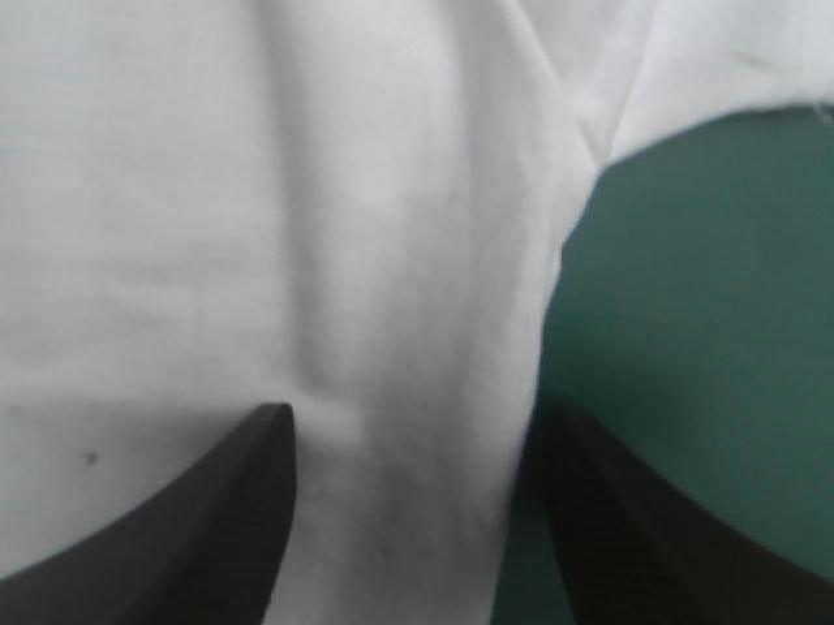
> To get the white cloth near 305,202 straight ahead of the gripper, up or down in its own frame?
up
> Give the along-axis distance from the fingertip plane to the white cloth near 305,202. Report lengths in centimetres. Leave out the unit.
1.2
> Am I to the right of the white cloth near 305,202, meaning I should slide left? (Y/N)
Y
